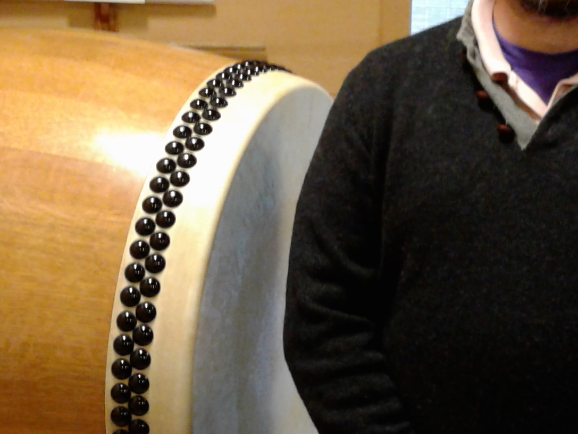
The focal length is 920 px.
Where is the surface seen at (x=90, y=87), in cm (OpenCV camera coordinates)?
(-29, -19, 133)

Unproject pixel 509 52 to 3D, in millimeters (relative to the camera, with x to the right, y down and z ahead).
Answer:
(282, -210, 1171)

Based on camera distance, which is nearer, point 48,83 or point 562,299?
point 562,299

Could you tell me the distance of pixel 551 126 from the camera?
1.09 meters

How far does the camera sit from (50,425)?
119 centimetres

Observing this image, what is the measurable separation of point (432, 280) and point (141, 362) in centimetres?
37

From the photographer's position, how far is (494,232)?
109cm

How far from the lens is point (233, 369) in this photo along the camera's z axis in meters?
1.26

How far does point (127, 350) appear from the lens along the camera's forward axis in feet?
3.80

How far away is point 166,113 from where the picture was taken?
1291mm

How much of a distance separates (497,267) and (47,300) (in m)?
0.56

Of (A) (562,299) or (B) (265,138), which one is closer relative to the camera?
(A) (562,299)

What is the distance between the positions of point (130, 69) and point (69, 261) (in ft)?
1.16

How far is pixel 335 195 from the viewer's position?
1177mm

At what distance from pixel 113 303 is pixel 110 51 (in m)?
0.47

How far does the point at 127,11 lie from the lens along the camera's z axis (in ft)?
8.19

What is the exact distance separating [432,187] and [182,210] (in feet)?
1.05

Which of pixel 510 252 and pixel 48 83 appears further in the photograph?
pixel 48 83

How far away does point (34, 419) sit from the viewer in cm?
120

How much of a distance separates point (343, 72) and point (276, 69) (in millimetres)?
1056

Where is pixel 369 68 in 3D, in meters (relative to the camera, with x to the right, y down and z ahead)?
(0.11, -0.20, 1.22)
